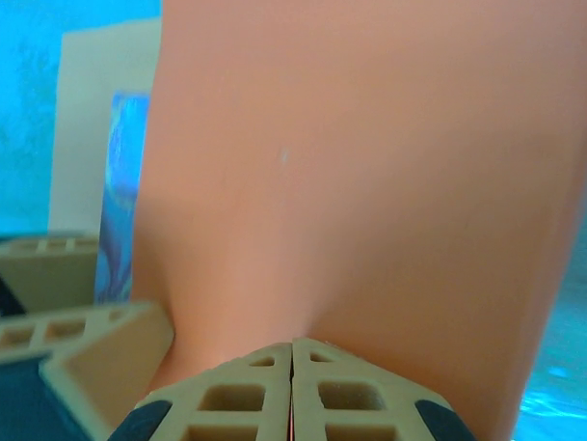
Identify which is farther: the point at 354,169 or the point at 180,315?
the point at 180,315

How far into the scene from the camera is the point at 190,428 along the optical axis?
5.9 cm

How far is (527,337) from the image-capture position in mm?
72

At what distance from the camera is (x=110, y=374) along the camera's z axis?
0.11m

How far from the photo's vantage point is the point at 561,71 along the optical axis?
0.07 metres

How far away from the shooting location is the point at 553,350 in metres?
0.12

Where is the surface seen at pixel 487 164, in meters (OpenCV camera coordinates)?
(0.038, -0.011, 0.074)

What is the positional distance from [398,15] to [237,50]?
0.05m

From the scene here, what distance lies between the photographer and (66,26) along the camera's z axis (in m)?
0.32

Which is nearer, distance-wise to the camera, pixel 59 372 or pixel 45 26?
pixel 59 372

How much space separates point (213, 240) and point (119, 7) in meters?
0.24

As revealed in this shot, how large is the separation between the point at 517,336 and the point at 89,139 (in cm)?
31.4

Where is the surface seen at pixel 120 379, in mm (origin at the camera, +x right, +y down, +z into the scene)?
(-50, 46, 109)

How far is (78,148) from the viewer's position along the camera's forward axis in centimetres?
30.7

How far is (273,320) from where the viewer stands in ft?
0.34

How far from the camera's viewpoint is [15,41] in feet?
1.24

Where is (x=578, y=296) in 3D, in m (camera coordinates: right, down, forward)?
(0.089, 0.024, 0.118)

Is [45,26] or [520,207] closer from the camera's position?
[520,207]

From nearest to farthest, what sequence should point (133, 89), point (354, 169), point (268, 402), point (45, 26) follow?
point (268, 402), point (354, 169), point (133, 89), point (45, 26)

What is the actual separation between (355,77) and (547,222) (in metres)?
0.05

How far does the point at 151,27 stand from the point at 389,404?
0.26 meters

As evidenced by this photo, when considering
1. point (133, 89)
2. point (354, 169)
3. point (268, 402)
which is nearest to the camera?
point (268, 402)
